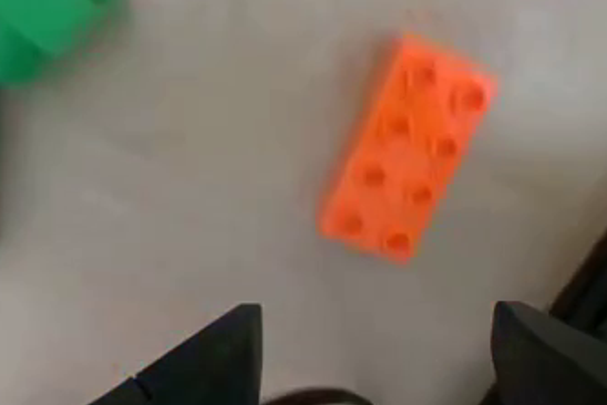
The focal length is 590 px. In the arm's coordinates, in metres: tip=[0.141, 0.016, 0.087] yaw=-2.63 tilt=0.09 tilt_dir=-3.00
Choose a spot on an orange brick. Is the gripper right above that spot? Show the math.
Orange brick: pixel (405, 146)
Spot straight below the gripper: (332, 191)
Gap right in the image ≈ 0.023 m
Gap up in the image ≈ 0.014 m
Image right, in the arm's axes = (cos(yaw), sin(yaw)) = (cos(-2.63), sin(-2.63)) = (-0.872, -0.490)
Image up, in the arm's axes = (-sin(yaw), cos(yaw)) = (0.490, -0.872)
Move = gap right × image right + gap up × image up = 0.023 × (-0.872, -0.490) + 0.014 × (0.490, -0.872) = (-0.013, -0.023) m
Goal = tip + move = (0.141, 0.016) + (-0.013, -0.023) = (0.128, -0.007) m
Distance to move = √((-0.013)² + (-0.023)²) = 0.026 m
Lined up (within 0.02 m)? 0.026 ≥ 0.02, so no
